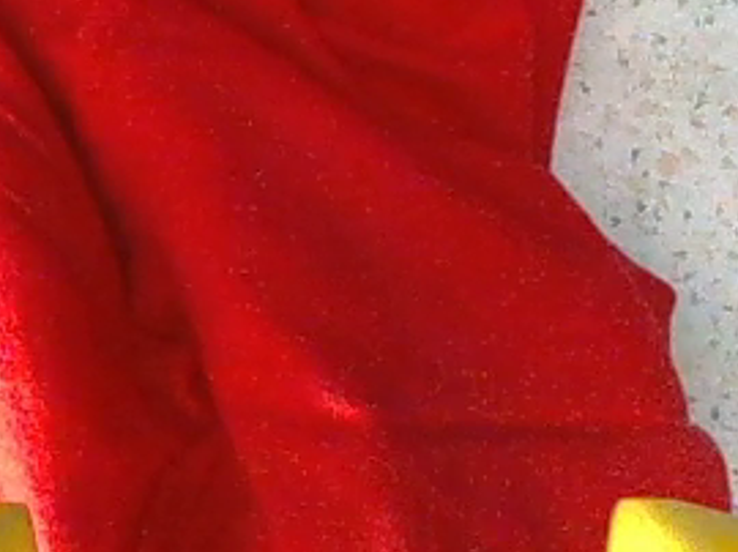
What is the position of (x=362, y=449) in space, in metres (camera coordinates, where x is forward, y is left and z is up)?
(0.159, 0.001, -0.025)

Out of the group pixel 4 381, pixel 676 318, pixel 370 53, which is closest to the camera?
pixel 4 381

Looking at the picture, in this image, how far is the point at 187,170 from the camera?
0.520 ft

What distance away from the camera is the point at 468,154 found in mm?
176

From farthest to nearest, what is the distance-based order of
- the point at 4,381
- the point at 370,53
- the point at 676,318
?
1. the point at 676,318
2. the point at 370,53
3. the point at 4,381

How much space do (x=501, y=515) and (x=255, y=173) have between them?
0.06 metres

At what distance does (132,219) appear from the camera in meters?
0.16

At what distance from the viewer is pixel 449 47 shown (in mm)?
177

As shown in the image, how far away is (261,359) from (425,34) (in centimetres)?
6.2

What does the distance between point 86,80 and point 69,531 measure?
0.07 metres

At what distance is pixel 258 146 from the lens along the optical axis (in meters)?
0.16

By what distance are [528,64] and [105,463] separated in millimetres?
93

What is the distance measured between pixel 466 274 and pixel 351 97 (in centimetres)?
3.4

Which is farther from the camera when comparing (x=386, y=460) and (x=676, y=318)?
(x=676, y=318)

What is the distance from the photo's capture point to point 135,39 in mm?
159

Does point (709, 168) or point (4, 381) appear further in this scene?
point (709, 168)

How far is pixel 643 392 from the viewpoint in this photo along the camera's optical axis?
16.8 cm

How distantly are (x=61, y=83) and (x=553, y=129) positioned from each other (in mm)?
84

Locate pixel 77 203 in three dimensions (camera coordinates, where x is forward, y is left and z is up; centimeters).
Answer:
(16.0, 4.4, 1.1)

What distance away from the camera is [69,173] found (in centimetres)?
15.9

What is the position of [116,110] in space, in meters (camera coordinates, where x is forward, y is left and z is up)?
(0.158, 0.038, 0.025)

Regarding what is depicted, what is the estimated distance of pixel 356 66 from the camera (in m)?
0.17
